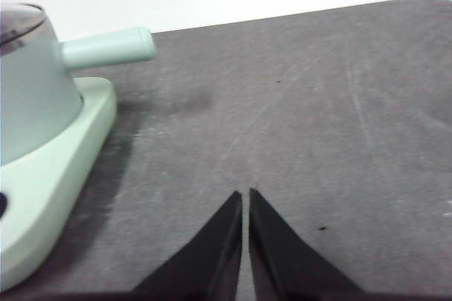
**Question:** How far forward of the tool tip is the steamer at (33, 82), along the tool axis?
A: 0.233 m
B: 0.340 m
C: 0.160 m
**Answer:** C

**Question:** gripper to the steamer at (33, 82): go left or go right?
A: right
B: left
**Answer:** B

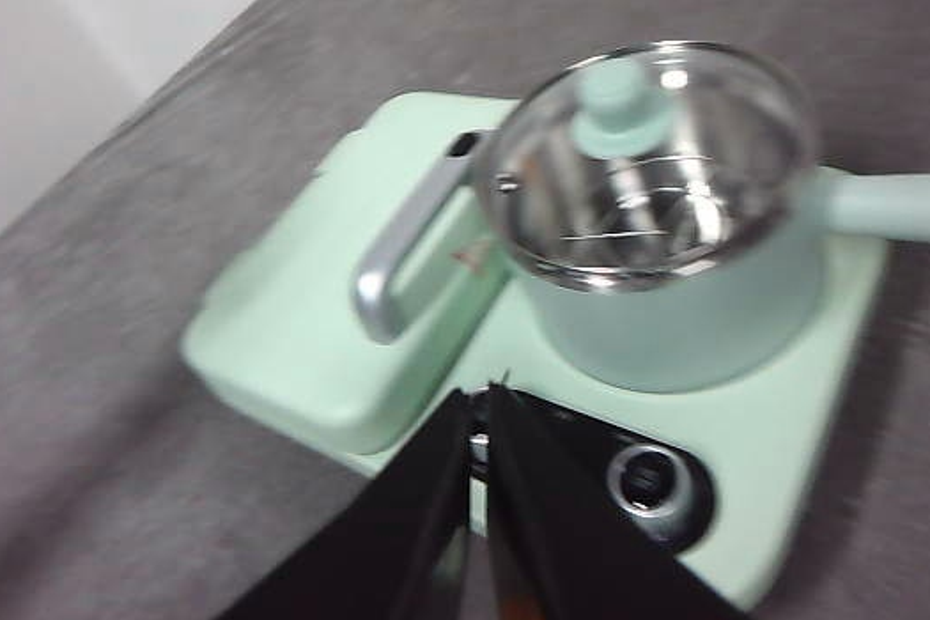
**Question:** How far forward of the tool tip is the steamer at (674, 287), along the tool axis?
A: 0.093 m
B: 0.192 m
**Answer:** B

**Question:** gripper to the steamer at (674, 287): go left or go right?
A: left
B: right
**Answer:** B

